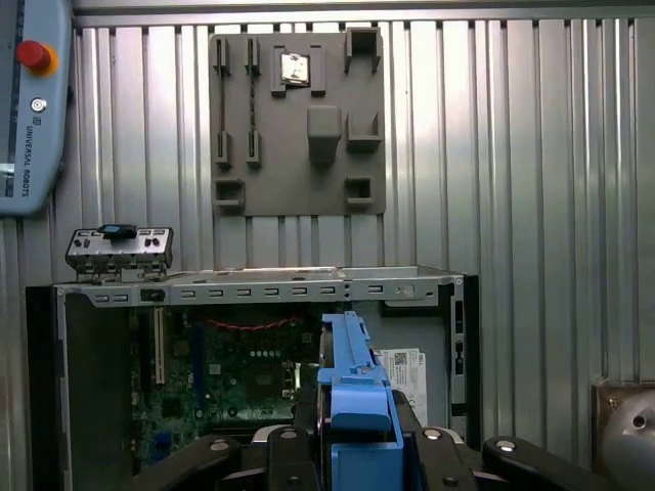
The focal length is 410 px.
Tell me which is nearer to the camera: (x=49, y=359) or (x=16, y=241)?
(x=49, y=359)

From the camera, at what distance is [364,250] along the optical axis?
0.49 m

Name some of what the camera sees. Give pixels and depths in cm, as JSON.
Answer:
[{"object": "grey fixture plate", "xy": [298, 123], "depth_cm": 48.3}, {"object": "metal bracket", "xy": [118, 251], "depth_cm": 35.5}, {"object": "disk", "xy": [353, 393], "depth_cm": 12.1}, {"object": "teach pendant", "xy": [31, 102], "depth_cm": 44.9}]

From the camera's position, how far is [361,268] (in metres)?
0.49

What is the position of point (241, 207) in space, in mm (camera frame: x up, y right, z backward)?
(51, -102, -477)

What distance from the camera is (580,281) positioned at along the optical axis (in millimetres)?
500

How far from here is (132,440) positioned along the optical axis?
46.9 cm

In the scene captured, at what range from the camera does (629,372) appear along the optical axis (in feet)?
1.65

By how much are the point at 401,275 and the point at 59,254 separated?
41.4 cm

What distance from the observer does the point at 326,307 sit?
1.553ft

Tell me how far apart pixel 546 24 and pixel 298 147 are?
0.34 metres

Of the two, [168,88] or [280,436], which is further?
[168,88]

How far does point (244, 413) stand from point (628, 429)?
451 mm

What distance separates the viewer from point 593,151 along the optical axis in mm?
500

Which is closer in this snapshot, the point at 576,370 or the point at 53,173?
the point at 53,173

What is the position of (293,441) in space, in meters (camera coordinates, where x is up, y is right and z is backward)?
(-0.049, -0.009, -0.104)

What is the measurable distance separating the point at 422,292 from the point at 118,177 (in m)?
0.39

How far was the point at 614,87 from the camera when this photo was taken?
1.640ft
